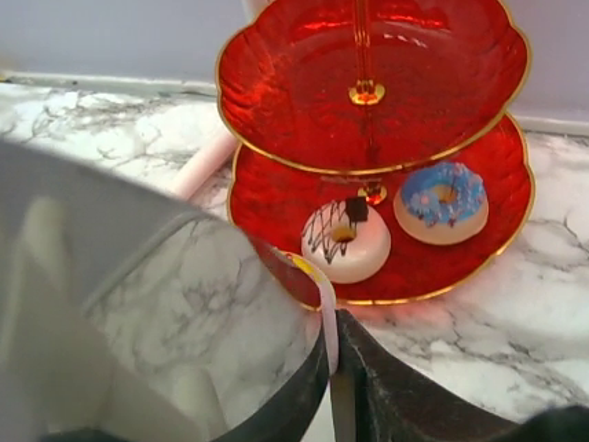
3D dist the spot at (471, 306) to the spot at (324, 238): 118 millimetres
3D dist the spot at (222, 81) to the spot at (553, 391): 299 millimetres
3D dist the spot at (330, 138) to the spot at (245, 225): 126 millimetres
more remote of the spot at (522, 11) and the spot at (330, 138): the spot at (522, 11)
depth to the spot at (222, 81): 363 millimetres
